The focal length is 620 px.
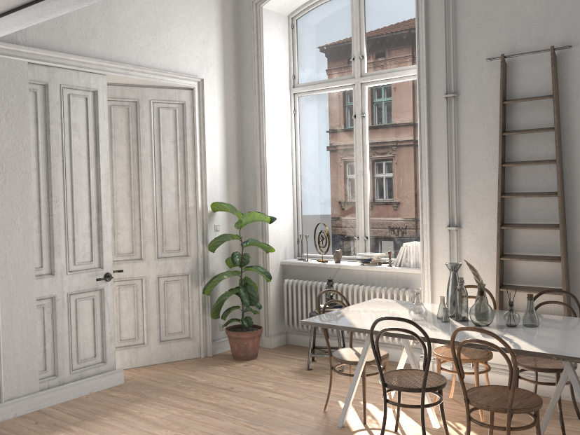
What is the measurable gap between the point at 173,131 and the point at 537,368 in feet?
13.1

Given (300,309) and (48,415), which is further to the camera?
(300,309)

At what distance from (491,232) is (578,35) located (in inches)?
66.6

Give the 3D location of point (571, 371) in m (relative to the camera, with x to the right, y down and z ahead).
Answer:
(1.58, 0.87, 3.58)

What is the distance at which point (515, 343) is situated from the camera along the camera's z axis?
3729mm

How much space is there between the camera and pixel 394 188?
21.1 feet

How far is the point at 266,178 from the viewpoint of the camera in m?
6.79

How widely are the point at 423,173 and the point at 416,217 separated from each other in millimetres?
741

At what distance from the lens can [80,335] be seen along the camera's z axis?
17.6 feet

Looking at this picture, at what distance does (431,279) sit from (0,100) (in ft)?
12.9

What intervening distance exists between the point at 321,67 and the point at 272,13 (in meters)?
0.80

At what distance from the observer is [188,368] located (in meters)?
6.10

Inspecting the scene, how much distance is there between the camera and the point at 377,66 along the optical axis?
21.3 feet

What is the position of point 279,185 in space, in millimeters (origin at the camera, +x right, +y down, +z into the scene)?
(-123, -354, 6959)

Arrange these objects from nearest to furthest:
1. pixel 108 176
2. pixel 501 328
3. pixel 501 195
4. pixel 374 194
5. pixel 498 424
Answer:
1. pixel 501 328
2. pixel 498 424
3. pixel 501 195
4. pixel 108 176
5. pixel 374 194

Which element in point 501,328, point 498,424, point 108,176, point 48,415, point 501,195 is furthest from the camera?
point 108,176

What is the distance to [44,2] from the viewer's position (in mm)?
2294

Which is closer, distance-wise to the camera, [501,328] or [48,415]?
[501,328]

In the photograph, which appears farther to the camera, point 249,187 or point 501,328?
point 249,187

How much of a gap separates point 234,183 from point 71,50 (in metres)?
2.35

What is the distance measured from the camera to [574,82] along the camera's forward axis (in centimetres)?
491

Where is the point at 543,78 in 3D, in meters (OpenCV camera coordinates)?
(2.02, -1.11, 5.04)

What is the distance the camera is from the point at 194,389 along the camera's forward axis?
5.46m
